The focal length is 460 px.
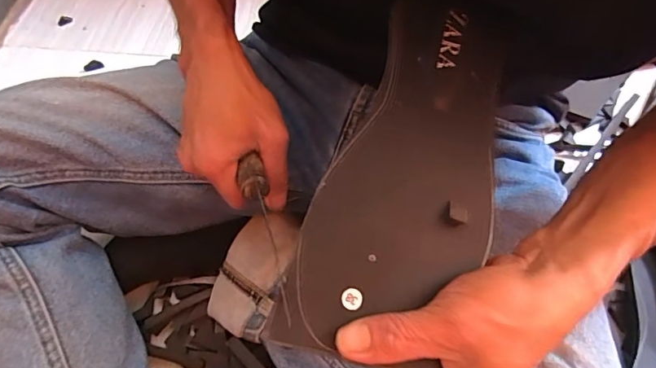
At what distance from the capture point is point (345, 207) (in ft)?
0.859

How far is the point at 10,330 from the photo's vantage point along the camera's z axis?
0.343 meters

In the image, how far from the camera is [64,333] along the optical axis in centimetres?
35.2

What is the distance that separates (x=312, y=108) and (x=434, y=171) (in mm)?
172

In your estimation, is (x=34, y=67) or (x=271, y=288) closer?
(x=271, y=288)

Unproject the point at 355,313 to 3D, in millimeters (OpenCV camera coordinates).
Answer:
(15, 68, 245)

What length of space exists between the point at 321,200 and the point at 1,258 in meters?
0.252

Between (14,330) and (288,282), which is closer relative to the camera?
(288,282)

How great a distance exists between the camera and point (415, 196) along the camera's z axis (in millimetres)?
267

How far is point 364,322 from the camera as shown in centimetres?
23.5

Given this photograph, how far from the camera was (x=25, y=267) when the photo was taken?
0.352 metres

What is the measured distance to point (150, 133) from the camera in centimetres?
39.3

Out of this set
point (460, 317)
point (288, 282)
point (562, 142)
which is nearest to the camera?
point (460, 317)

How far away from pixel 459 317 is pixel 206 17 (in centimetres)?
26.1

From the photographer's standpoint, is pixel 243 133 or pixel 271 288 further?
pixel 271 288

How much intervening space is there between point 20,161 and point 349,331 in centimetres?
29.0

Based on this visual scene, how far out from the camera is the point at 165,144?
0.395 meters

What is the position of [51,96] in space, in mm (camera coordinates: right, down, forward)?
(-225, -72, 384)

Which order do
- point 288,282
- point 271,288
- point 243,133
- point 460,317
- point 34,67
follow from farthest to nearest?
point 34,67 → point 271,288 → point 243,133 → point 288,282 → point 460,317

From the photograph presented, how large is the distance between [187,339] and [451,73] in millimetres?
336

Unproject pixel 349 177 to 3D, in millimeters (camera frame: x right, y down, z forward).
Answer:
(13, -4, 266)

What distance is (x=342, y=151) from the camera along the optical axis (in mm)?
267

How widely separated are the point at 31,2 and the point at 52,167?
492 millimetres
